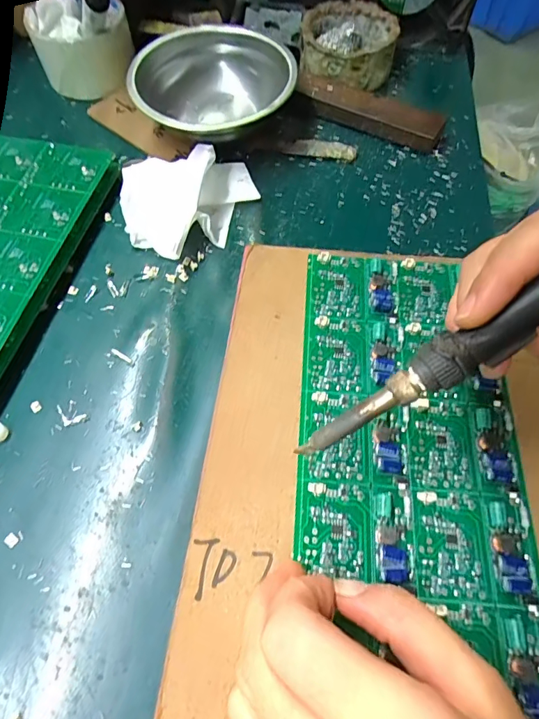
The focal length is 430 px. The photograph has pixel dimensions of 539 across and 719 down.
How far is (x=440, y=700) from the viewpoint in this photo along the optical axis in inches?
4.60

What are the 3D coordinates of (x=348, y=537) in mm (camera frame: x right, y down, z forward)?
(35, 79, 193)

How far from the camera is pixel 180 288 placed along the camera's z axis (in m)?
0.291

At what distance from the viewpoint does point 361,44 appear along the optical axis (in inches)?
16.77

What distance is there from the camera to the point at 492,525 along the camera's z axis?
0.194m

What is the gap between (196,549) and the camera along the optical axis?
20.1 cm

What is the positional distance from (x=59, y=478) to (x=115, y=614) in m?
0.075

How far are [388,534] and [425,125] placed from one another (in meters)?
0.318

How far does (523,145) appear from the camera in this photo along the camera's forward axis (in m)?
0.755

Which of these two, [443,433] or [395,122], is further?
[395,122]

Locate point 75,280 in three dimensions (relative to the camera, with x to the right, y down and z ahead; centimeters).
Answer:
(-13.3, -5.4, 29.7)

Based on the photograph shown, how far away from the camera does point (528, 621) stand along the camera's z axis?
0.178m

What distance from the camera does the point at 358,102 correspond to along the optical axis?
370mm

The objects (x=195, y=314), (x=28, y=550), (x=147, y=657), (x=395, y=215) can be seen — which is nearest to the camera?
(x=147, y=657)

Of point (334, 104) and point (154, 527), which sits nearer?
point (154, 527)

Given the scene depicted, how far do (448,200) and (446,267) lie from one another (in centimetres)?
9.7

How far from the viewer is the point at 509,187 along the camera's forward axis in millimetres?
632

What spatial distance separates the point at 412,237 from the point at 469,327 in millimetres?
177

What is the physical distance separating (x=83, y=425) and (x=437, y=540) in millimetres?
192

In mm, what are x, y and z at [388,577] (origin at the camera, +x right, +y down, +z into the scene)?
(50, 90, 180)

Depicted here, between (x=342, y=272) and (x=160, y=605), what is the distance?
20.1cm

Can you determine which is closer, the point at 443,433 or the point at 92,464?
the point at 443,433

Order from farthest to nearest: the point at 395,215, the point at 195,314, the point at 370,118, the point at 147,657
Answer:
the point at 370,118, the point at 395,215, the point at 195,314, the point at 147,657
